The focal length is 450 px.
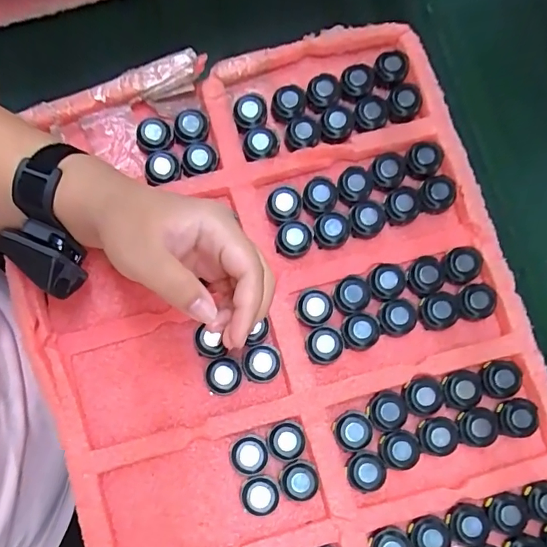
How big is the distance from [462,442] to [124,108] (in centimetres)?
39.2

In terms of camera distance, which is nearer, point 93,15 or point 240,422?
point 240,422

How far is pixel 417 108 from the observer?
0.444 metres

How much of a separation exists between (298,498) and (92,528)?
154 millimetres

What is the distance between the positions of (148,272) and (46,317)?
0.523ft

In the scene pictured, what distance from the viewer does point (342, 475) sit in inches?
12.79

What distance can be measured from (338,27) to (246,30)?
13.0 cm

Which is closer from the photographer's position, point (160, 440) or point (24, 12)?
point (160, 440)

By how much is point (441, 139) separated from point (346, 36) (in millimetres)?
125

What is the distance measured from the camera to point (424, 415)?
34.8 centimetres

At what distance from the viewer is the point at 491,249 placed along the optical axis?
403 millimetres

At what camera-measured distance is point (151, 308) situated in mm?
359

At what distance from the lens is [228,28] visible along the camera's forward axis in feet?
1.766

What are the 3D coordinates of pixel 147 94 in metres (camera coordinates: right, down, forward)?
(-0.110, -0.144, 0.416)

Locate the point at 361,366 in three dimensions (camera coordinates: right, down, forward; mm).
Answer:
(69, 78, 359)

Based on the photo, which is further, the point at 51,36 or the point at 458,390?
the point at 51,36

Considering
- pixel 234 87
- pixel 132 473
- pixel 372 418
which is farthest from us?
pixel 234 87

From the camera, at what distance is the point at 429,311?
0.375 metres

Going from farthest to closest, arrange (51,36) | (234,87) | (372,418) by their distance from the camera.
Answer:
1. (51,36)
2. (234,87)
3. (372,418)

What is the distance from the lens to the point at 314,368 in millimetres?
354

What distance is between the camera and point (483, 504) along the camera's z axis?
0.331 meters

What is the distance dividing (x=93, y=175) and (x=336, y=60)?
0.271m

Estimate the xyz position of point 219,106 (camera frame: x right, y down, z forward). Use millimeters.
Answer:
(-51, -138, 434)
